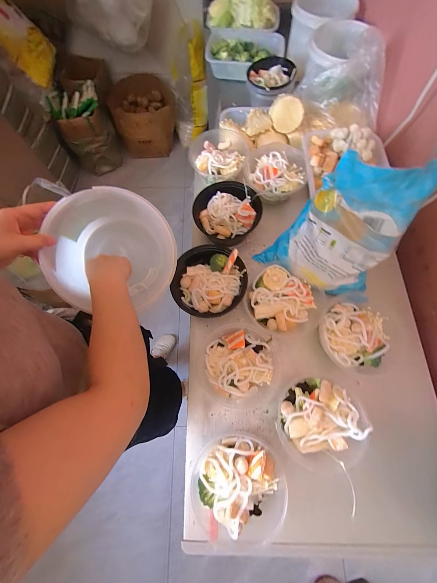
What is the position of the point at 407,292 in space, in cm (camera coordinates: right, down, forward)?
(51.7, 0.2, 64.9)

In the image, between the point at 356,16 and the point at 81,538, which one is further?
the point at 81,538

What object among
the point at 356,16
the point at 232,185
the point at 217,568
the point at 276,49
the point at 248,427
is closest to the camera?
the point at 248,427

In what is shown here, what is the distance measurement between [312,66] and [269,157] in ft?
1.25

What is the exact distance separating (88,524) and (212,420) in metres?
1.26

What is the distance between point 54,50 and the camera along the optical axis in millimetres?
1667

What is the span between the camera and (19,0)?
1452 mm

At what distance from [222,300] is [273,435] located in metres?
0.30

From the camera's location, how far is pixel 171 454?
1219mm

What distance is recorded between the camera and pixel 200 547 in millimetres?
424

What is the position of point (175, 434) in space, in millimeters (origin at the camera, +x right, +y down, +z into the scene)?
(-236, 777, 1262)

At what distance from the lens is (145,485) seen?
3.912ft

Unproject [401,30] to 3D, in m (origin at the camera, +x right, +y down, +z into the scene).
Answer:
(0.526, -0.753, 0.683)

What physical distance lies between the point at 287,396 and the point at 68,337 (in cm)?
40.8

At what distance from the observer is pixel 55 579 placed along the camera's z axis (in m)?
1.06

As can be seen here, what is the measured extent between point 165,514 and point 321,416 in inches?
48.97

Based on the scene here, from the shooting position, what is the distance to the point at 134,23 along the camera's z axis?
1.45 m

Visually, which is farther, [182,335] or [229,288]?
[182,335]

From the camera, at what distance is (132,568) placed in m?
1.10

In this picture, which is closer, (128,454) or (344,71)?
(344,71)

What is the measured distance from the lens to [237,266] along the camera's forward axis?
1.737 feet

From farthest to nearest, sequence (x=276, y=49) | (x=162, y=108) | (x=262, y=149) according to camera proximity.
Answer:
(x=162, y=108) → (x=276, y=49) → (x=262, y=149)

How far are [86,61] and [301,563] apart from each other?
349.3cm
